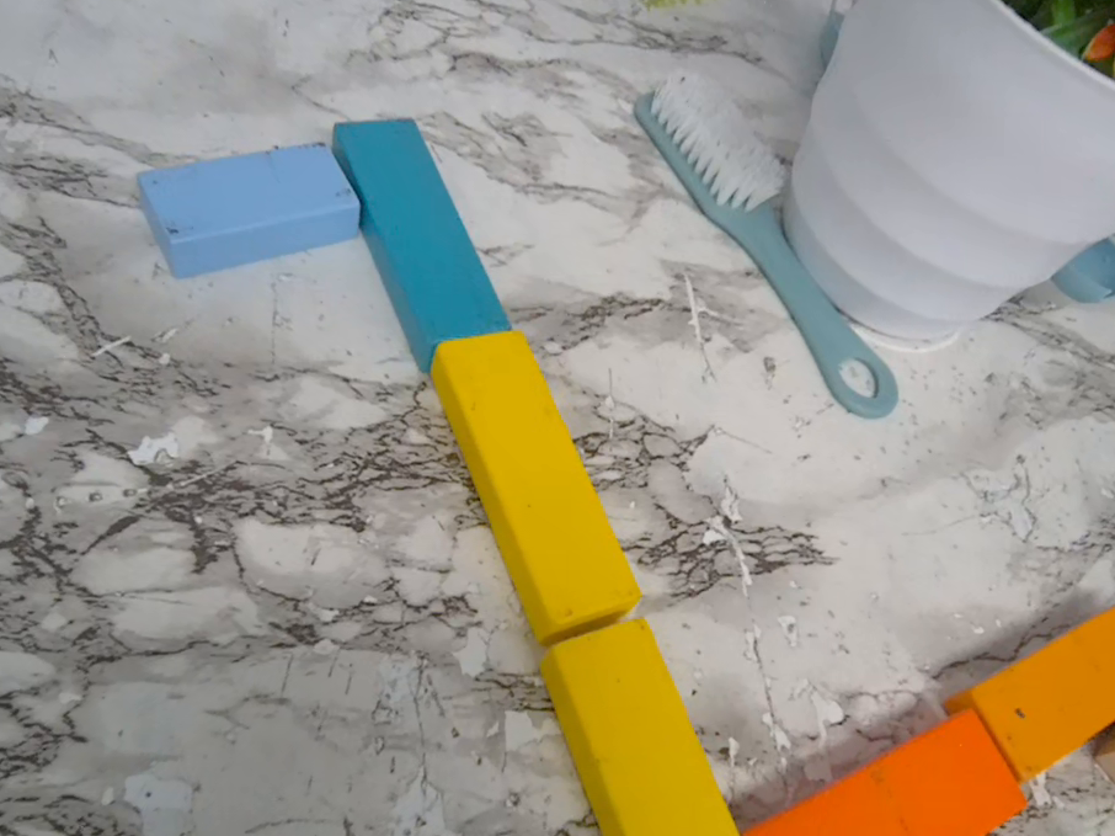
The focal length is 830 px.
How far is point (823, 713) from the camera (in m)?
0.250
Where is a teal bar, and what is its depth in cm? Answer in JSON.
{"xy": [417, 241], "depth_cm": 26.7}
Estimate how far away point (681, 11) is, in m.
0.403
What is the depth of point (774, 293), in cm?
32.6
